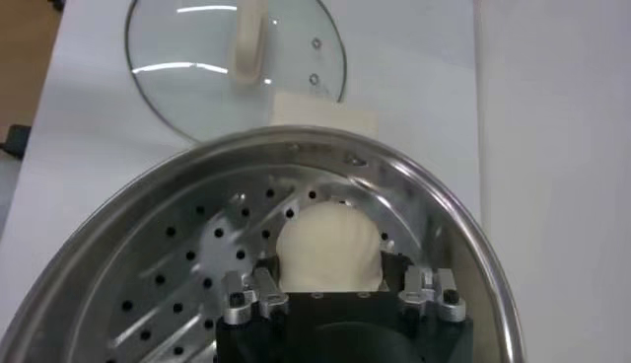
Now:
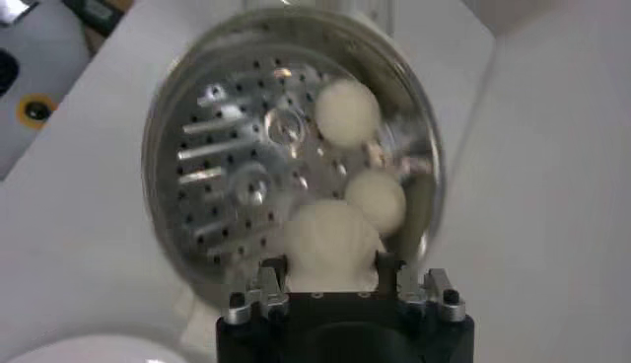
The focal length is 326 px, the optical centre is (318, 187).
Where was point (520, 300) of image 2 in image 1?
out of view
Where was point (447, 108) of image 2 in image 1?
[448, 109]
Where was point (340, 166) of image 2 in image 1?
hidden
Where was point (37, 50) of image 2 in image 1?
out of view
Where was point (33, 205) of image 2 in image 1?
out of view
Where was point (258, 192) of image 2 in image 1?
out of view
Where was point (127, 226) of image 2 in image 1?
out of view
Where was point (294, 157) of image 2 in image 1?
hidden
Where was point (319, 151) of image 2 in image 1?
hidden
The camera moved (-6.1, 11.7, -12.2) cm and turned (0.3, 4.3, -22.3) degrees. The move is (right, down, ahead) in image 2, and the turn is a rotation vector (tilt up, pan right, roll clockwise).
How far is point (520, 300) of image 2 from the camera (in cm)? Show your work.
Match in image 1: out of view, so can't triangulate
Depth by eye ~ 47.4 cm
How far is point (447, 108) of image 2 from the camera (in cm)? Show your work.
Match in image 1: (448, 109)
Lens distortion: small
With the camera's turn undone = (448, 109) rotated by (-0.3, -4.3, 22.3) degrees = (440, 162)
Parallax in y = 162 - 108 = 54 px
Pixels from centre = 162 - 187 = -25 px
Depth = (focal length * move down - pixels from centre * move ahead) / parallax = (326 * 11.7 - (-25) * (-12.2)) / 54 = (3814.2 - 305) / 54 = 3509.2 / 54 = 65.0 cm
